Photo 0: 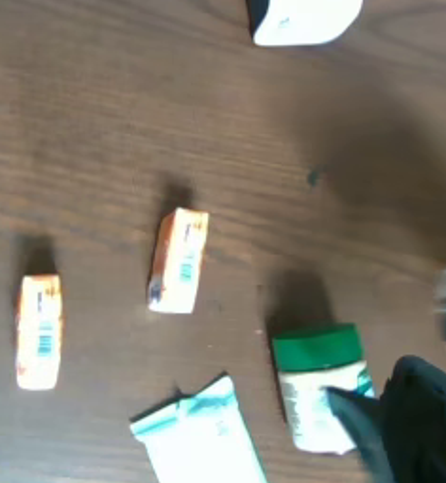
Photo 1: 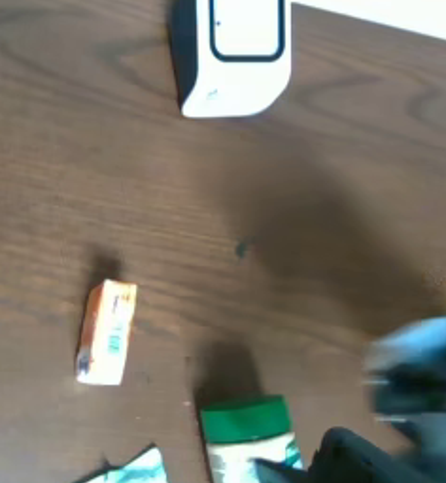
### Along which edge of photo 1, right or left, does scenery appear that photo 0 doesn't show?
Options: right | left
right

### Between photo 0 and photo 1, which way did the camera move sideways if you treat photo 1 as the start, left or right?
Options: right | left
left

